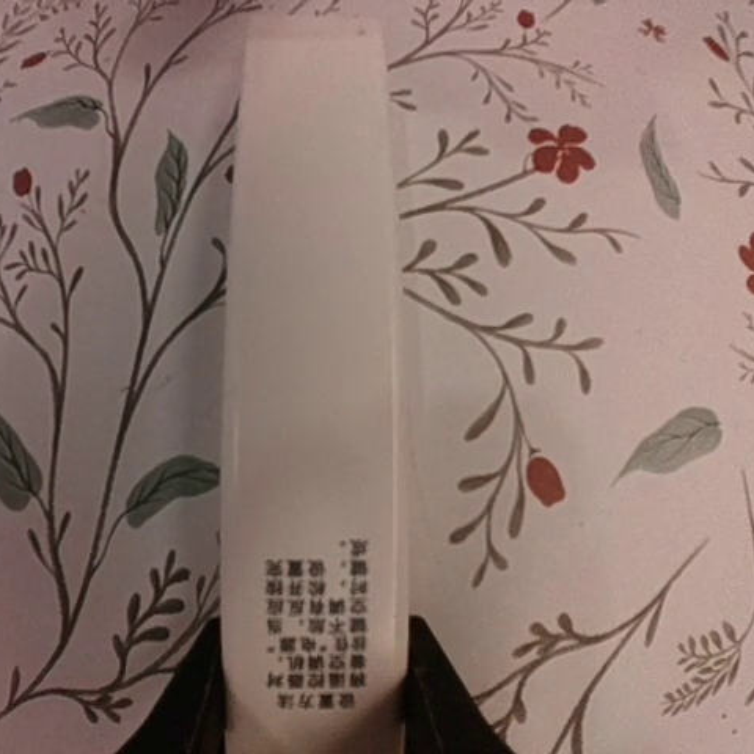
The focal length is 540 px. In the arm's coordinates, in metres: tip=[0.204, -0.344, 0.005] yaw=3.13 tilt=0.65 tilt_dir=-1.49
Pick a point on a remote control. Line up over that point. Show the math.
Remote control: pixel (313, 314)
Where the gripper would land: (314, 640)
Error right in the picture ≈ 0.001 m
Error up in the picture ≈ 0.057 m
Picture right, in the arm's axes = (cos(yaw), sin(yaw)) = (cos(3.13), sin(3.13)) = (-1.000, 0.012)
Picture up, in the arm's axes = (-sin(yaw), cos(yaw)) = (-0.012, -1.000)
Move = error right × picture right + error up × picture up = 0.001 × (-1.000, 0.012) + 0.057 × (-0.012, -1.000) = (-0.002, -0.057) m
New position = tip + move = (0.204, -0.344) + (-0.002, -0.057) = (0.202, -0.401) m
Length of the move = √((-0.002)² + (-0.057)²) = 0.057 m
Already lined up (within 0.02 m)? 0.057 ≥ 0.02, so no
